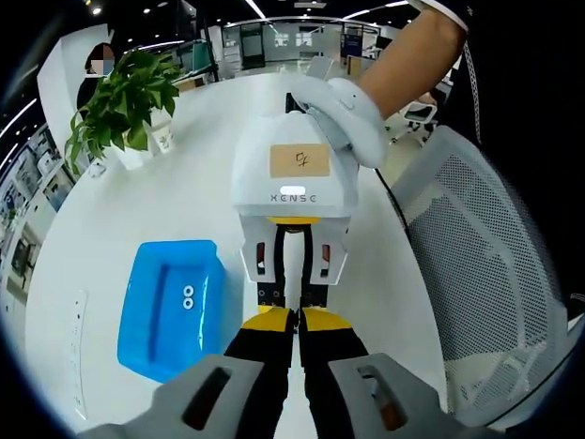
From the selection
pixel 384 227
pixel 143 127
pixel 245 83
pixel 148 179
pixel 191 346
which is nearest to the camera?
pixel 191 346

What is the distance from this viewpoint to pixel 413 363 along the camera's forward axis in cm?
15.0

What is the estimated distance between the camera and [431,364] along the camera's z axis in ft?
0.469

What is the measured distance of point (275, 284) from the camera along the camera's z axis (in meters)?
0.157

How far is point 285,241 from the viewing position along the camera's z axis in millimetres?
270

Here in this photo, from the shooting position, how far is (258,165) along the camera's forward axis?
3.25 inches

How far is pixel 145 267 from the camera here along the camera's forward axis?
0.207 metres

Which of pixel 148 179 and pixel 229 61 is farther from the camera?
pixel 229 61

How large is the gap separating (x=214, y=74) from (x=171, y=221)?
1.605 metres

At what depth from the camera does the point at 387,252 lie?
0.818ft

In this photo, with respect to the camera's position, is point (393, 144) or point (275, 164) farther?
point (393, 144)

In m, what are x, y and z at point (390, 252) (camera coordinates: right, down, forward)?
(0.135, 0.046, 0.249)

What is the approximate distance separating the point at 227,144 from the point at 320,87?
17.26 inches

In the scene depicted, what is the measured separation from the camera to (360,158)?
90 mm

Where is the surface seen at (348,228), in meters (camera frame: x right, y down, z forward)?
(0.081, 0.013, 0.279)

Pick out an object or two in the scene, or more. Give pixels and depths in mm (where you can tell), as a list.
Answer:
- mesh office chair [488, 303]
- container [169, 308]: 205 mm

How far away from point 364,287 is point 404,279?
0.192 feet

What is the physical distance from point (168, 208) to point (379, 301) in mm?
378
